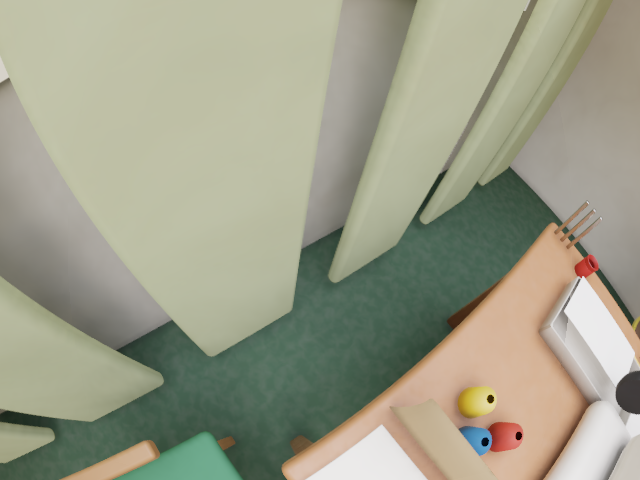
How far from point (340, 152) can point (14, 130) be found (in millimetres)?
947

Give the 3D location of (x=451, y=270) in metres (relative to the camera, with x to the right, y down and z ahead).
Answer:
(0.677, 0.157, 1.557)

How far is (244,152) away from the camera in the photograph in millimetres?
451

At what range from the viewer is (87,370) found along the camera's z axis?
0.614 m

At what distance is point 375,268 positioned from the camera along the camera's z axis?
1509 millimetres

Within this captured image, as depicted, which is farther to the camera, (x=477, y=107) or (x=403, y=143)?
(x=477, y=107)

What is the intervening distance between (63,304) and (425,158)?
1.177 m

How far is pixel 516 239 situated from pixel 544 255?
1.159 meters

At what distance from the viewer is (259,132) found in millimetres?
438

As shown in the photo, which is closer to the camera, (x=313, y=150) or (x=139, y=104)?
(x=139, y=104)

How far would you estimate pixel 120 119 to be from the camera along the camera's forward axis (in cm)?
28.3

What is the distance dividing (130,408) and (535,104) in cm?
233.4

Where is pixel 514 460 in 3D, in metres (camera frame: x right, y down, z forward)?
(0.394, 0.447, 0.459)

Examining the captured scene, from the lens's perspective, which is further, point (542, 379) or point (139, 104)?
point (542, 379)

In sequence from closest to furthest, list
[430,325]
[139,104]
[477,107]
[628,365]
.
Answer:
1. [139,104]
2. [628,365]
3. [430,325]
4. [477,107]

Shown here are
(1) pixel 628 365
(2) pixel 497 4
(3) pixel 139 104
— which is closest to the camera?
(3) pixel 139 104

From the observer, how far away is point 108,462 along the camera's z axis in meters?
0.407

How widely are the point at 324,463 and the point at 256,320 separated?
0.697 m

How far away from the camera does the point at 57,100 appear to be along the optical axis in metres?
0.215

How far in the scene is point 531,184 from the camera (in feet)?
6.615

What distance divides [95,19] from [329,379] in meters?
1.295

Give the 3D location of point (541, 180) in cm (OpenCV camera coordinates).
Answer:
(161.1, -43.3, 192.7)

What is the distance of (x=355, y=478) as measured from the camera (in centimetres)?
43.3
